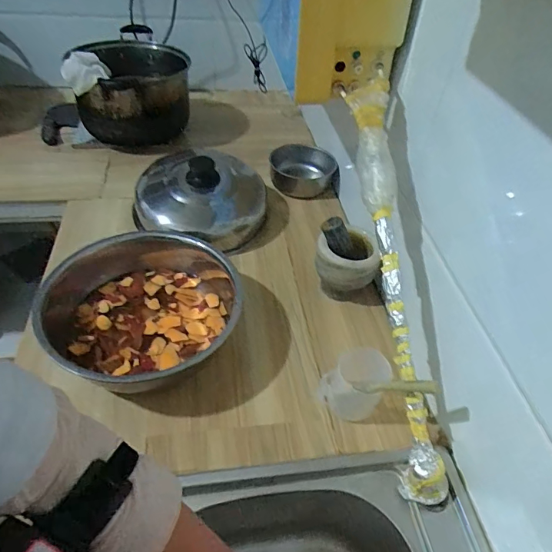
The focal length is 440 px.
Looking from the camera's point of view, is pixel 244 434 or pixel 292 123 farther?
pixel 292 123

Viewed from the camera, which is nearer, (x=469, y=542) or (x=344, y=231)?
(x=469, y=542)

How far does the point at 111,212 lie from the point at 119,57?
0.428 m

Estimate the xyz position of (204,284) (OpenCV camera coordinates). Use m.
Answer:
(-0.121, 0.015, 0.729)

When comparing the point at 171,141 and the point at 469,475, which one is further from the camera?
the point at 171,141

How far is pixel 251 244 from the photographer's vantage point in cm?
85.5

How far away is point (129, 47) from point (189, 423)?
93.0 centimetres

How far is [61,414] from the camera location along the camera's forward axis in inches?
12.04

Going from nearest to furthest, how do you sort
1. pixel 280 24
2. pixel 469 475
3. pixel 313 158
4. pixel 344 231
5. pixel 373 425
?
pixel 469 475 → pixel 373 425 → pixel 344 231 → pixel 313 158 → pixel 280 24

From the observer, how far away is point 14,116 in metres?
1.119

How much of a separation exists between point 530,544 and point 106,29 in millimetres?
1426

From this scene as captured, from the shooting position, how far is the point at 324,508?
1.835 feet

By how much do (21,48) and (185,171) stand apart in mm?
845

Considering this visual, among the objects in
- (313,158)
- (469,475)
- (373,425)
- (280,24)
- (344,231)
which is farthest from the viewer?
(280,24)

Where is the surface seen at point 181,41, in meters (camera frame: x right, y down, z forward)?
(-0.264, -0.652, 1.211)

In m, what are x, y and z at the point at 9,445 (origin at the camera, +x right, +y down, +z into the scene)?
(-0.162, 0.103, 0.265)

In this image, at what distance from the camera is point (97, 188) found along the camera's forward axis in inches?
37.15

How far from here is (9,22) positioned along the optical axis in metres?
1.194

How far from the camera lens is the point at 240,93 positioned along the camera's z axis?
1.308 meters

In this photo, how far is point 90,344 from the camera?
0.631 m

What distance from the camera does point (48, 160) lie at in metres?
1.024

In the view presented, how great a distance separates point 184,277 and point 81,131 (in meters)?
0.628

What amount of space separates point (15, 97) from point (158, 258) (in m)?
0.819
